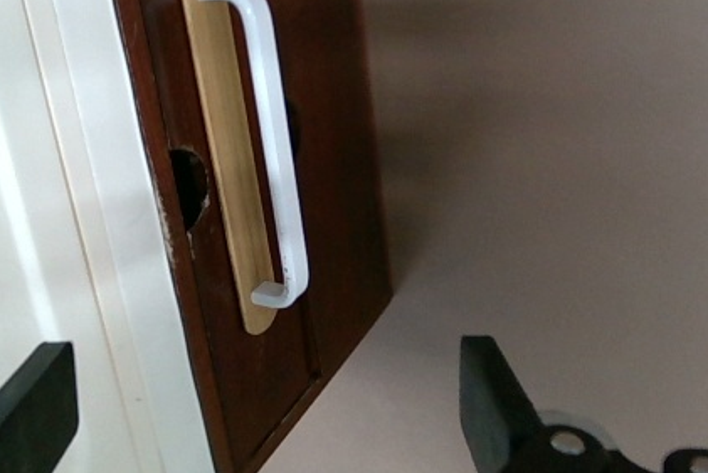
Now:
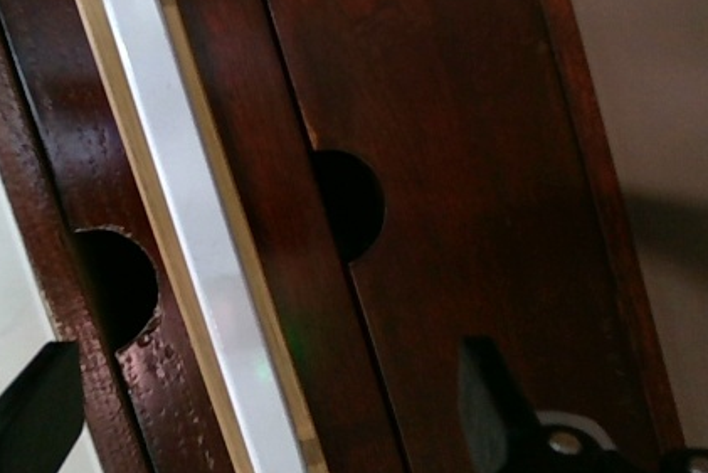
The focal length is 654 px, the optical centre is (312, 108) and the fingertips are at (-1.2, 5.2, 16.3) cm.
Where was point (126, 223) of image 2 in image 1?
[195, 143]
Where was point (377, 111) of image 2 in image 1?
[299, 77]
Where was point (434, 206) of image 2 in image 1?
[318, 134]
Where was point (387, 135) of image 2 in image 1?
[303, 91]
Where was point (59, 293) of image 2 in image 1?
[165, 192]
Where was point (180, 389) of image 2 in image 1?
[216, 254]
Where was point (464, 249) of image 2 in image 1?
[328, 160]
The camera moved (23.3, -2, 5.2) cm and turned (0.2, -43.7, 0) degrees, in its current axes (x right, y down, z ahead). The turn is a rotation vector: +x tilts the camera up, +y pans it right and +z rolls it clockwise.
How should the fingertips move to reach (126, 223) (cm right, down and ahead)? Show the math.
Match in image 1: (195, 143)
Lens distortion: small
Corrected for the turn = (195, 143) rotated by (-0.2, 43.7, 0) degrees = (746, 152)
Shift in x = 746 - 126 = 620 px
Pixels from centre = 746 - 312 = 434 px
Depth = (focal length * move right - pixels from centre * move ahead) / shift = (654 * 23.3 - 434 * 5.2) / 620 = (15238.2 - 2256.8) / 620 = 12981.4 / 620 = 20.9 cm
Right of the camera = (x - centre x) * depth / focal length = (126 - 312) * 20.9 / 654 = -5.9 cm
Down from the camera = (y - centre y) * depth / focal length = (223 - 108) * 20.9 / 654 = 3.7 cm
From the fingertips = (right, down, depth) - fingertips = (-5.9, 3.7, 20.9) - (-1.2, 5.2, 16.3) = (-4.7, -1.5, 4.6) cm
If I closed now, would that point be between the fingertips? no
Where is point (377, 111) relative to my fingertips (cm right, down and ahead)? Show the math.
Match in image 1: (299, 77)
Lens distortion: small
Corrected for the turn = (299, 77) rotated by (-0.2, 43.7, 0) degrees = (913, 69)
Shift in x = 913 - 377 = 536 px
Pixels from centre = 913 - 312 = 601 px
Depth = (focal length * move right - pixels from centre * move ahead) / shift = (654 * 23.3 - 601 * 5.2) / 536 = (15238.2 - 3125.2) / 536 = 12113 / 536 = 22.6 cm
Right of the camera = (x - centre x) * depth / focal length = (377 - 312) * 22.6 / 654 = 2.2 cm
Down from the camera = (y - centre y) * depth / focal length = (111 - 108) * 22.6 / 654 = 0.1 cm
From the fingertips = (right, down, depth) - fingertips = (2.2, 0.1, 22.6) - (-1.2, 5.2, 16.3) = (3.4, -5.1, 6.3) cm
If I closed now, would that point be between the fingertips? no
